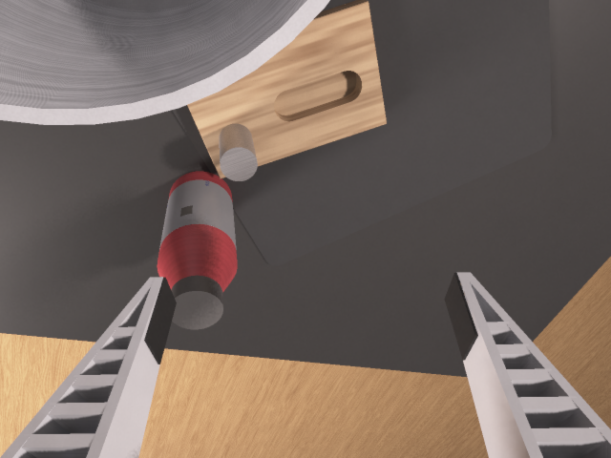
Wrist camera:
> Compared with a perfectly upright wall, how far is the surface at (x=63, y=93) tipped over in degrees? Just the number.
0
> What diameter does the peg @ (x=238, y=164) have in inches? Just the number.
0.9
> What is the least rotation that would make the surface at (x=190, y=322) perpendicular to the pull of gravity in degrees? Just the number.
0
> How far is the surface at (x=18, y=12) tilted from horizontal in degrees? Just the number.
86
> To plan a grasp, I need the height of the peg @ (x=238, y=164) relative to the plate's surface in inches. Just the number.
1.7
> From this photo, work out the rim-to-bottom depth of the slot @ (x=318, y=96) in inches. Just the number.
0.5
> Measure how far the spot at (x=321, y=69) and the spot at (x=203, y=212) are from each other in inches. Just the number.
4.9
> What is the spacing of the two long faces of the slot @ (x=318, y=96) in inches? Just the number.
0.9
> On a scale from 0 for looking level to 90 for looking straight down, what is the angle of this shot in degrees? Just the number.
54
